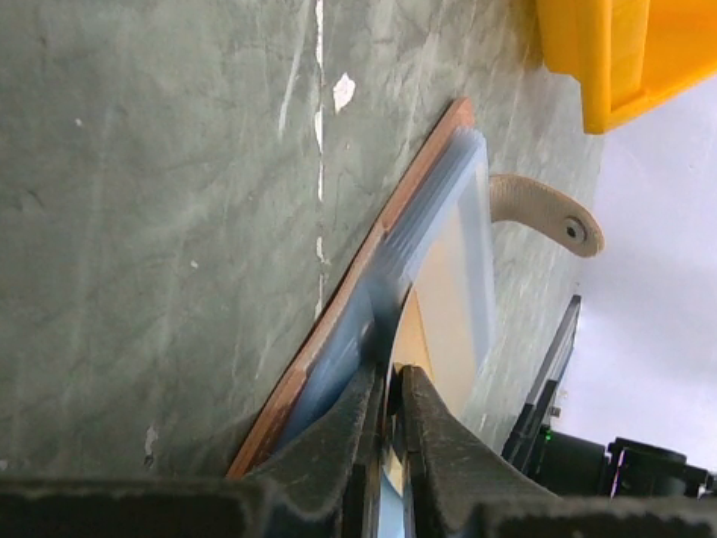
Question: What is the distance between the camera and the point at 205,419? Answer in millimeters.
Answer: Somewhere near 99 mm.

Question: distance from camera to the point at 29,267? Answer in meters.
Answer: Looks like 0.067 m.

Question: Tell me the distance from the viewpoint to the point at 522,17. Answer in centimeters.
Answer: The point at 522,17 sits about 22.7 cm away.

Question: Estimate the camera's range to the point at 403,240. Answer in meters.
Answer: Close to 0.151 m.

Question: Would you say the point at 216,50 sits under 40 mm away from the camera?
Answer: No

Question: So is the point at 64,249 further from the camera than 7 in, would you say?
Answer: No

